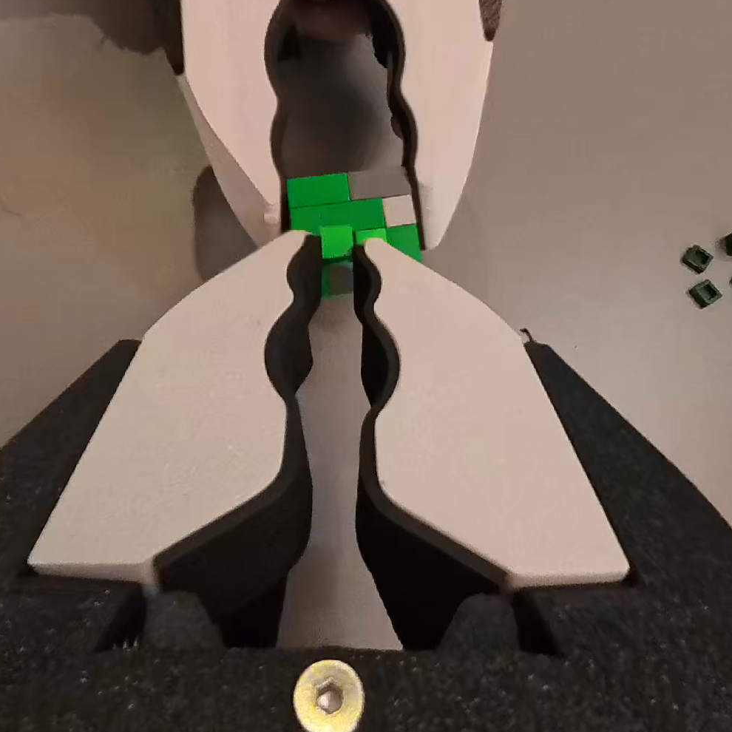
The spot at [319, 185] appears at a camera distance of 14.9 cm.
The camera is separated from the panel at pixel [340, 202] by 14.9 cm.
The spot at [685, 608] lies at roughly 6.6 cm from the camera.
Of the spot at [636, 566] and the spot at [605, 309], the one farther from the camera is the spot at [605, 309].
In this photo, of the spot at [429, 454] and the spot at [319, 12], the more distant one is the spot at [319, 12].
The depth of the spot at [156, 548] is 6.7 cm.
